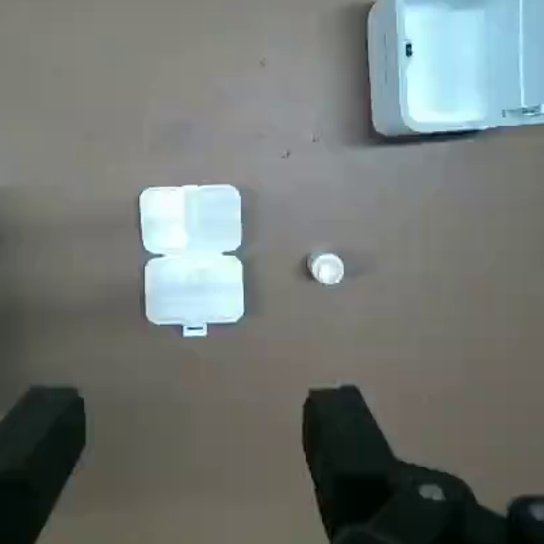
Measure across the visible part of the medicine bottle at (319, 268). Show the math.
Physical size ≈ 4.1 cm
Opposite edges: (306, 268), (344, 268)
Apparent size = 344 - 306 = 38 px
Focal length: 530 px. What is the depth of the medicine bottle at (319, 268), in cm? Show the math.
Depth = focal length * physical size / apparent size = 530 * 4.1 / 38 = 57.2 cm
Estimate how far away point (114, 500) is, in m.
0.639
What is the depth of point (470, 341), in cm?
61.6
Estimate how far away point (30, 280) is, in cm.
60.2
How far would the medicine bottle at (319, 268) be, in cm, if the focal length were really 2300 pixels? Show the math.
Depth = focal length * physical size / apparent size = 2300 * 4.1 / 38 = 248.2 cm
